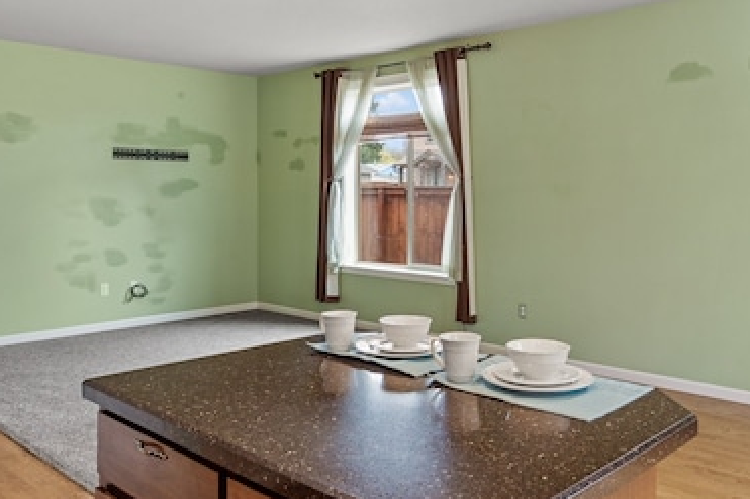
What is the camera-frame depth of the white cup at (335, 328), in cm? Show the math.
Edges: (338, 309), (338, 352)
Physical size across the line of sight ~ 11.8 cm
Size in pixels = 352 - 309 = 43 px
Focal length ~ 700 px
Distance from the camera = focal length * physical size / size in pixels = 700 * 11.8 / 43 = 192.1 cm
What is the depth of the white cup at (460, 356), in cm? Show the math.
Edges: (458, 330), (458, 383)
Physical size across the line of sight ~ 11.9 cm
Size in pixels = 383 - 330 = 53 px
Distance from the camera = focal length * physical size / size in pixels = 700 * 11.9 / 53 = 157.2 cm
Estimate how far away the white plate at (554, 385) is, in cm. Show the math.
Edges: (480, 372), (592, 382)
Physical size across the line of sight ~ 25.1 cm
Size in pixels = sqrt((592 - 480)**2 + (382 - 372)**2) = 112 px
Distance from the camera = focal length * physical size / size in pixels = 700 * 25.1 / 112 = 156.9 cm
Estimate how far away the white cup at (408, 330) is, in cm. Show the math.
Edges: (380, 326), (431, 326)
Physical size across the line of sight ~ 13.4 cm
Size in pixels = 431 - 380 = 51 px
Distance from the camera = focal length * physical size / size in pixels = 700 * 13.4 / 51 = 183.9 cm
